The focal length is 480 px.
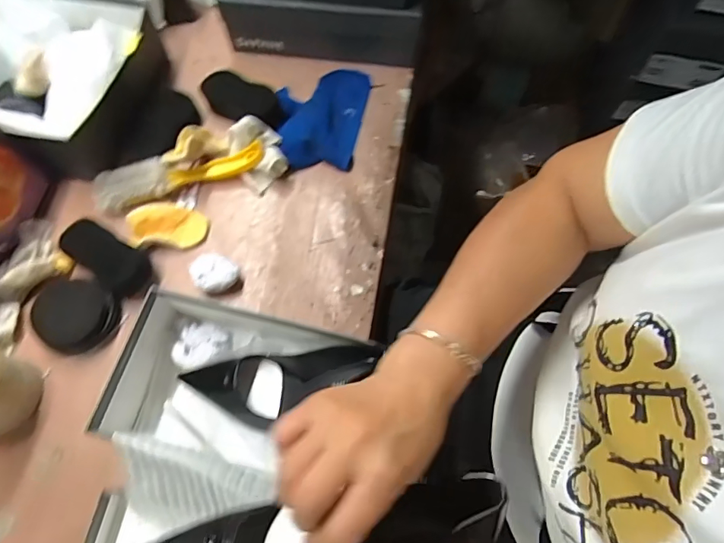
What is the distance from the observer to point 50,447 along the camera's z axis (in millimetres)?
512

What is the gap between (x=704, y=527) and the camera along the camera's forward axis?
0.223 meters

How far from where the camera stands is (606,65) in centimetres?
97.9

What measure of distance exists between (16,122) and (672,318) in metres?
0.696

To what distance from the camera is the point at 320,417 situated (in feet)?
0.924

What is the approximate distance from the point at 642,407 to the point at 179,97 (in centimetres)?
67.3

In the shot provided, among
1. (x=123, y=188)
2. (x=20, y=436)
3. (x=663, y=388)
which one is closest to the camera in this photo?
(x=663, y=388)

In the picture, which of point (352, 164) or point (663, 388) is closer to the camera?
point (663, 388)

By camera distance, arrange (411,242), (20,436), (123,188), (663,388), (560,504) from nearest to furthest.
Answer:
(663,388), (560,504), (20,436), (123,188), (411,242)

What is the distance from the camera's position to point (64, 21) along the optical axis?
681 millimetres

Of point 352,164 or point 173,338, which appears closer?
point 173,338

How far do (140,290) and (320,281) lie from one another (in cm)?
22.7

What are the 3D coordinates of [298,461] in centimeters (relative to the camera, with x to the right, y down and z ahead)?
(-3.7, 11.0, 27.4)

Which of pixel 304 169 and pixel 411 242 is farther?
pixel 411 242

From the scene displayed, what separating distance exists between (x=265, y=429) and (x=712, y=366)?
39.3 centimetres

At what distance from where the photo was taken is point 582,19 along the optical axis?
931mm

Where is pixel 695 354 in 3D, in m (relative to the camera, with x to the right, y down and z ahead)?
(0.162, 0.040, 0.241)

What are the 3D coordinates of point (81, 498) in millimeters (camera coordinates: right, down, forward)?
(-301, 243, 497)

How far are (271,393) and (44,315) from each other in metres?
0.305

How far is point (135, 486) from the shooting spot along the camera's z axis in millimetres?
447

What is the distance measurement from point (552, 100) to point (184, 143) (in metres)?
0.836

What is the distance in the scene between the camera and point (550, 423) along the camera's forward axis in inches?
15.15

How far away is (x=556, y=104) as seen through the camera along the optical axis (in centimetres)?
109.2
